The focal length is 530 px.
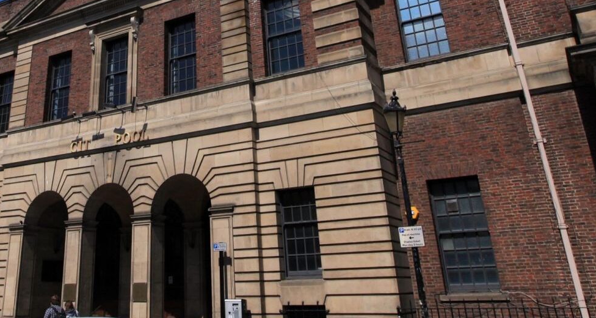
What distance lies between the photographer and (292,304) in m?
13.7

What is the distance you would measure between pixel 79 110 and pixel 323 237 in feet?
33.1

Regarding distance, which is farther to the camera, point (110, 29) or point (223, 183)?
point (110, 29)

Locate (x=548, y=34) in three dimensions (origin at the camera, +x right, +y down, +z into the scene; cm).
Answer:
(620, -319, 1426)

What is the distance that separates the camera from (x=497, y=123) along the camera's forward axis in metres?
14.2

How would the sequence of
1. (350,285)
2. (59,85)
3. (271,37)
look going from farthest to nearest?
1. (59,85)
2. (271,37)
3. (350,285)

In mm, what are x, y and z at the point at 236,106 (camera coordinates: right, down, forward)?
(-1820, -1517, 15041)

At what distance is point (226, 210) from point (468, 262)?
612 cm

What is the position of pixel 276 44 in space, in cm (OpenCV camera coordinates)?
(-68, -354, 1607)

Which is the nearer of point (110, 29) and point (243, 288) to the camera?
point (243, 288)

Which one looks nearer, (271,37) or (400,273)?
(400,273)

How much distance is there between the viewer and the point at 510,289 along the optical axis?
43.8 ft

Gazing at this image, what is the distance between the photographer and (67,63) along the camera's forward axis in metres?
19.3

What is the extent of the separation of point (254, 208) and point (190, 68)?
548 centimetres

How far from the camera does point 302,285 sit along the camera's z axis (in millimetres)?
13717

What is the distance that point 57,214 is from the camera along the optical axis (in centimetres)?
1865

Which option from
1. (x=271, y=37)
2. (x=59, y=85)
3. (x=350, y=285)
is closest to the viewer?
(x=350, y=285)

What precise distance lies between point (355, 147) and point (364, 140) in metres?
0.29

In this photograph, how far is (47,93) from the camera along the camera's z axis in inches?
749

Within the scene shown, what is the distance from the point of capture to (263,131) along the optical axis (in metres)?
15.0

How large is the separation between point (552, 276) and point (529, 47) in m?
5.55

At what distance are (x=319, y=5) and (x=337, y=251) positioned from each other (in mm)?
6919

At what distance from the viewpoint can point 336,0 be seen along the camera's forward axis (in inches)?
592
